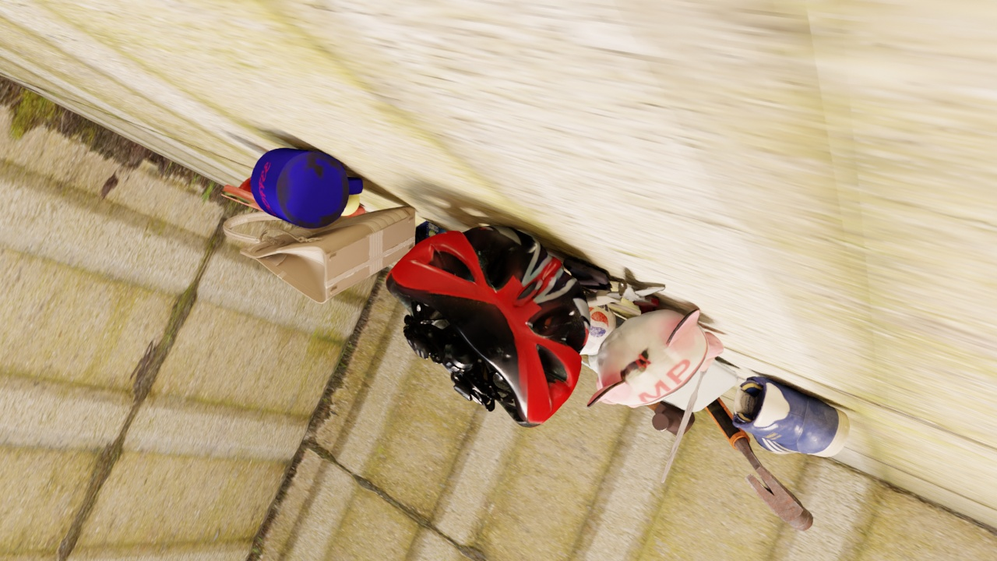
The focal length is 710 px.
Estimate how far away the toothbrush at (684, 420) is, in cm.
92.0
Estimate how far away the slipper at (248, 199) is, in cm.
101.0
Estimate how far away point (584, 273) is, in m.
0.73
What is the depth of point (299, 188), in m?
0.74
